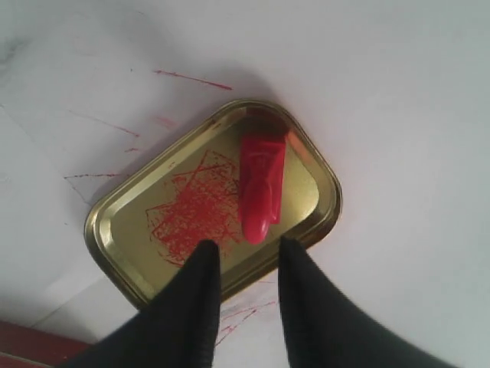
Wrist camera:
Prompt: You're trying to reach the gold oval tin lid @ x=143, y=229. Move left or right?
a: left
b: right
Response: a

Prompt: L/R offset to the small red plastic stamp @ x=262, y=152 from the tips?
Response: 7 mm right

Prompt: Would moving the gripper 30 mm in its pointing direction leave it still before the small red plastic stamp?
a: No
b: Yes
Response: b

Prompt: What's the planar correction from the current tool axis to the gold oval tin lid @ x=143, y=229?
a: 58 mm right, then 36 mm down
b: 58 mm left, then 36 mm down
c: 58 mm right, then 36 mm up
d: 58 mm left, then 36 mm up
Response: b

